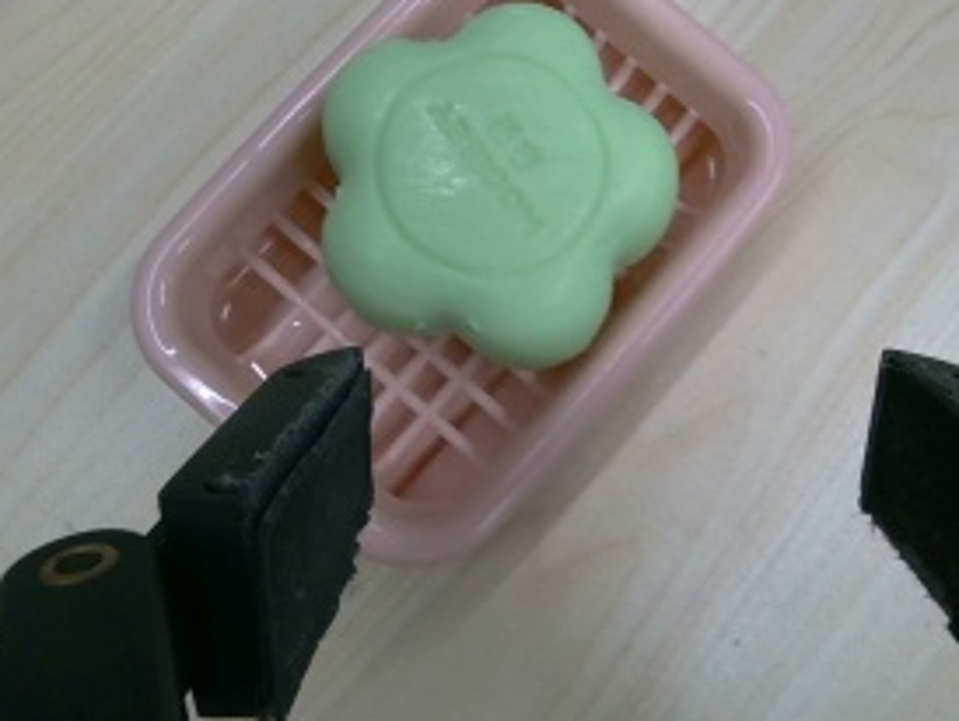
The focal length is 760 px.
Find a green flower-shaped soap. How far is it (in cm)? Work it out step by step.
Position in the image: (498, 180)
Opposite edges: (500, 5), (500, 362)
Apparent size = 362 − 5 = 357 px
Actual size ≈ 6.3 cm
Distance = focal length × actual size / apparent size = 760 × 6.3 / 357 = 13.4 cm
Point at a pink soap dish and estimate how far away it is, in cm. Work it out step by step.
Position in the image: (425, 414)
Opposite edges: (297, 84), (627, 376)
Apparent size = √((627 − 297)² + (376 − 84)²) = 441 px
Actual size ≈ 8.6 cm
Distance = focal length × actual size / apparent size = 760 × 8.6 / 441 = 14.8 cm
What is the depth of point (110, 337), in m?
0.172
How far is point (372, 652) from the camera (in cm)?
16.7
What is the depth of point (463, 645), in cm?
16.9
